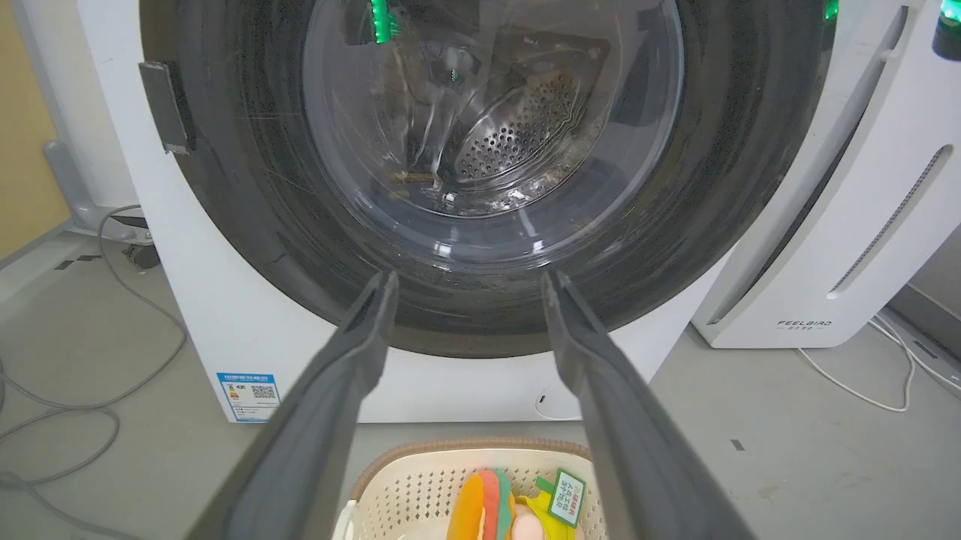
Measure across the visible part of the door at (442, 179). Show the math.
Physical size ≈ 48.1 cm
Edge pixels: (188, 179), (781, 179)
Size in pixels = 781 - 188 = 593 px
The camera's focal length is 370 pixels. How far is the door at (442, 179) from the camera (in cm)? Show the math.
Distance = focal length * physical size / size in pixels = 370 * 48.1 / 593 = 30.0 cm
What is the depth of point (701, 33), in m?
0.274
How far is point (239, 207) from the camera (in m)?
0.295
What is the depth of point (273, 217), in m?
0.309
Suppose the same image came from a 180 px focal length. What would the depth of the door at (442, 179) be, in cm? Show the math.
Distance = focal length * physical size / size in pixels = 180 * 48.1 / 593 = 14.6 cm
